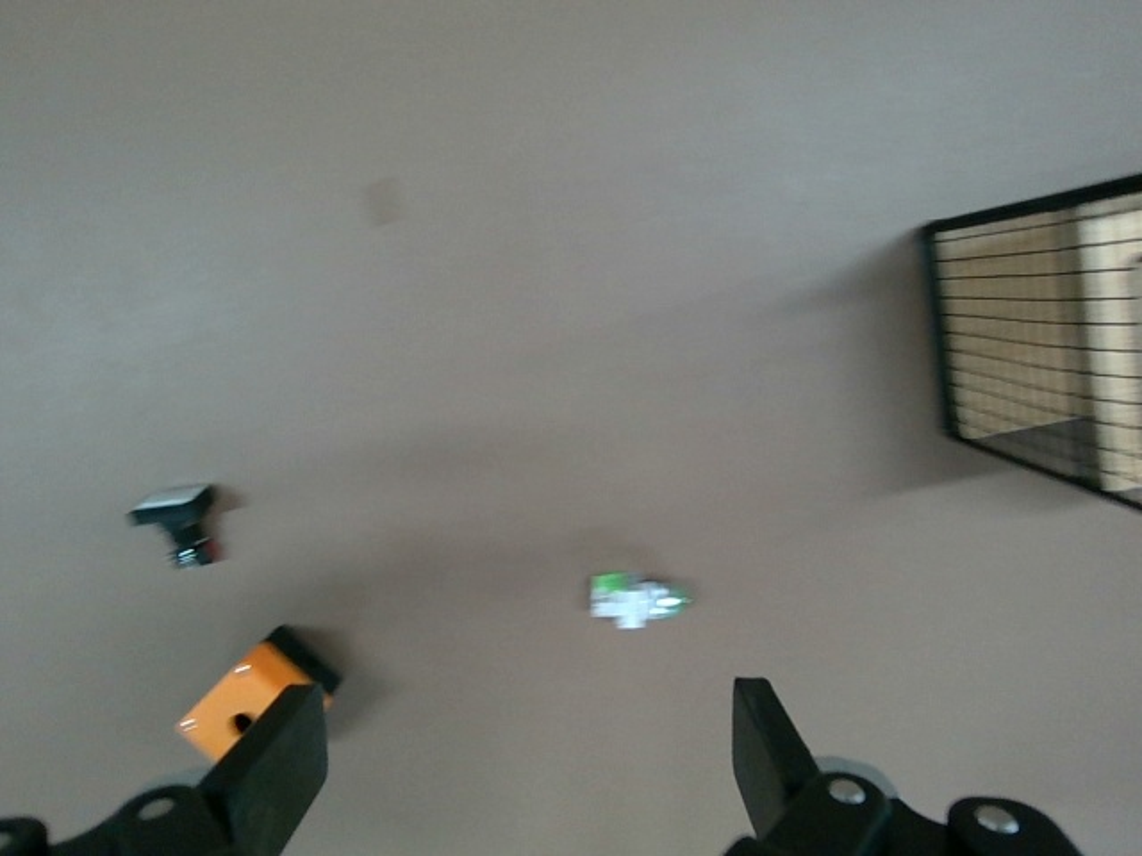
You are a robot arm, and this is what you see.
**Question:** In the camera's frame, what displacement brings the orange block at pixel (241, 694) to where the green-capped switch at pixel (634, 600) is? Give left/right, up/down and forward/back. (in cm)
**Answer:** right by 28.8; up by 6.8; forward by 1.0

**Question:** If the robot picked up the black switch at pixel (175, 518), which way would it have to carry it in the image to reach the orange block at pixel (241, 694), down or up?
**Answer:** down

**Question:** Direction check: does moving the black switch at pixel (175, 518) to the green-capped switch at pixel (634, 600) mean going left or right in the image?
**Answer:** right

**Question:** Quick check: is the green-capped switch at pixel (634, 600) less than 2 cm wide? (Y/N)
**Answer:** N.

